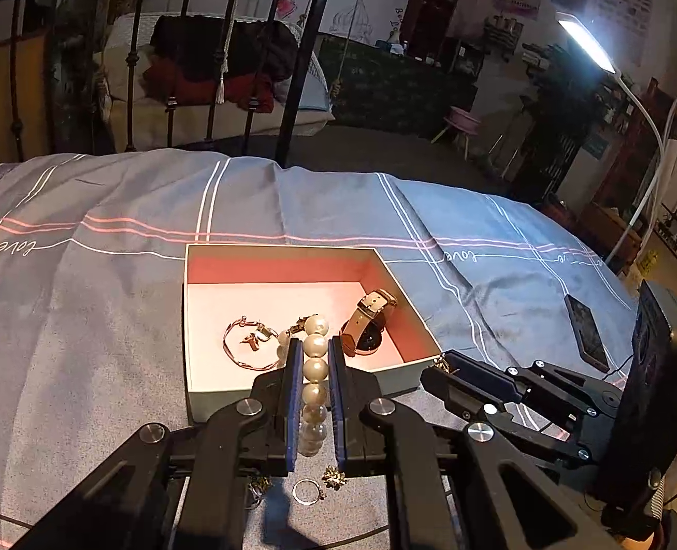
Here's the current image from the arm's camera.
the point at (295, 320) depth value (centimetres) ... 30.3
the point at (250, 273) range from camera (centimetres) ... 31.2
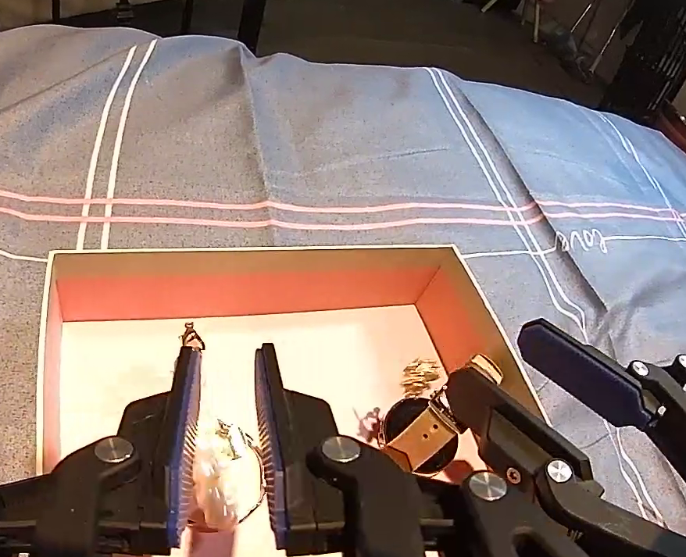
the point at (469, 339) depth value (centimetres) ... 24.3
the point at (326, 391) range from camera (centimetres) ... 22.8
